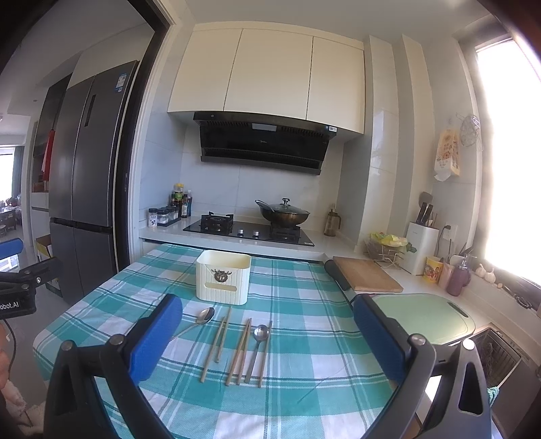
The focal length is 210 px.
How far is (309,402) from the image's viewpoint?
0.289 meters

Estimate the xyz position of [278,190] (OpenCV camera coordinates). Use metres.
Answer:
(0.084, -0.330, 1.565)

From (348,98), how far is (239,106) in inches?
27.30

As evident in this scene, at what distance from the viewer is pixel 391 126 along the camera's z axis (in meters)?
0.978

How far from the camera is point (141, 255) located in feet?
3.460

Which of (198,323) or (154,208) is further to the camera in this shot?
(154,208)

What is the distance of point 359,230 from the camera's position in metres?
1.129

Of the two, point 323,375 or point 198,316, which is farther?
point 198,316

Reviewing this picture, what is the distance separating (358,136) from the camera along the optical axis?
1.195 m

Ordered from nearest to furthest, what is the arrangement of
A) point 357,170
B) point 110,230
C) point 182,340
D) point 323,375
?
point 323,375, point 182,340, point 110,230, point 357,170

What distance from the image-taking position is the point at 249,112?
107.6 centimetres

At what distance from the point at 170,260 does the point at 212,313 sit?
0.441 m

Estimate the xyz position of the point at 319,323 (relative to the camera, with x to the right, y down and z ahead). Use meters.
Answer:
(0.154, 0.264, 0.558)

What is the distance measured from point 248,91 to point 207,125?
349mm

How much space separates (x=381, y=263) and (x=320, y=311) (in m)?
0.538

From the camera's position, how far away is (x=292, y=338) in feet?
1.592

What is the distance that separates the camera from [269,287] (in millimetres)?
749

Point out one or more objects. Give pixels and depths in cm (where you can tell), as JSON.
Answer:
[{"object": "stove", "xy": [250, 229]}, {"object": "wooden cutting board", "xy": [367, 273], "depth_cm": 76.6}, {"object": "pale green board", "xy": [429, 315], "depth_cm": 46.0}, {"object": "lidded wok", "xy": [283, 212], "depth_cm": 118.8}, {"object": "checked cloth", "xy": [303, 399], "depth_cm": 29.6}]
